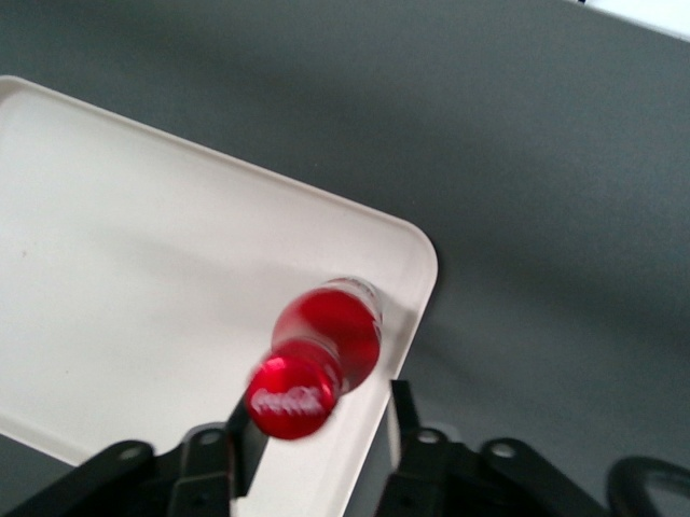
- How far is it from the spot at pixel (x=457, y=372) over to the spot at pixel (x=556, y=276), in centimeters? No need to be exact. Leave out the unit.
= 10
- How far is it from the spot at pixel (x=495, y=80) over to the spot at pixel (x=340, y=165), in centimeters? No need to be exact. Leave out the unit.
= 13
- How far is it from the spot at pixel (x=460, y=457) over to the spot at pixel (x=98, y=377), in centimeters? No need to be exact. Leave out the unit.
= 32
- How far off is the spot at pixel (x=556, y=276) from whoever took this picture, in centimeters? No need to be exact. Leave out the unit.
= 30
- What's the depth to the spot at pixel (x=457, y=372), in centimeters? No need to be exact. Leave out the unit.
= 30
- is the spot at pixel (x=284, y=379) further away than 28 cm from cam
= No
